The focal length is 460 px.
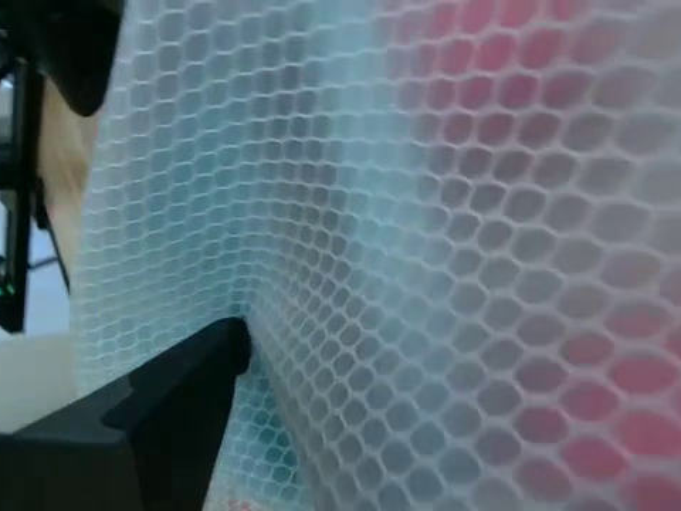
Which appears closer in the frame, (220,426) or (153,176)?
(220,426)

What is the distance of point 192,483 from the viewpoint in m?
0.08

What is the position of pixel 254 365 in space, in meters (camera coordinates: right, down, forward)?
(-0.023, 0.029, 0.121)

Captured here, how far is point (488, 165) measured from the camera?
0.09 metres

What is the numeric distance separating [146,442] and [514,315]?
6.4cm

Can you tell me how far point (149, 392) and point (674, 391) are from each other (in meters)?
0.08

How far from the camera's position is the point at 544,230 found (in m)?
0.08

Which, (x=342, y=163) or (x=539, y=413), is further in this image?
(x=342, y=163)

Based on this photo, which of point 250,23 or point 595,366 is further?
point 250,23

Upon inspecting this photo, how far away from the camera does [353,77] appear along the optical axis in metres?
0.10

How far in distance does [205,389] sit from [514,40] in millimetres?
85

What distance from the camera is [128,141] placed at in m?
0.11

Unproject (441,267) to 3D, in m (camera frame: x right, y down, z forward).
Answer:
(0.020, 0.002, 0.093)

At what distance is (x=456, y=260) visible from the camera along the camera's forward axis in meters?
0.09

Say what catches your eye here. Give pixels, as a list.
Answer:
- mesh wall (277, 320)

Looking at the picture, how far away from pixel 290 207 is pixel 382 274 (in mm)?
30

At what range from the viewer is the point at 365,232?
3.99 inches

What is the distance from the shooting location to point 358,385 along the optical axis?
3.90 inches
